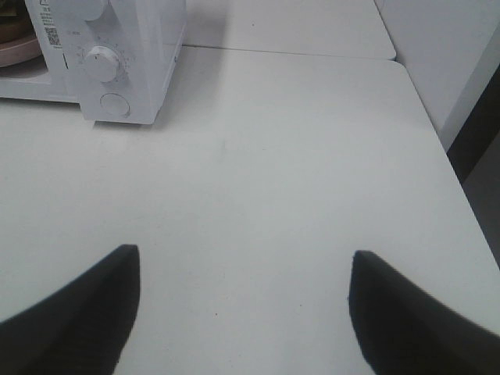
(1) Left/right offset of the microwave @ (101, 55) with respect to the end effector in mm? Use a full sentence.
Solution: The TCP must translate sideways to align with the microwave @ (101, 55), by 157 millimeters to the left.
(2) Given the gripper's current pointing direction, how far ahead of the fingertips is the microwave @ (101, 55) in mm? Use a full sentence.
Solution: The remaining forward travel before the fingers are even with the microwave @ (101, 55) is 356 millimeters.
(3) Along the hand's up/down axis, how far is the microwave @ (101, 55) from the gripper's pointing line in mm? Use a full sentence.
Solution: For the arm to point straight at the microwave @ (101, 55), its up/down shift in the gripper's own frame is 39 millimeters up.
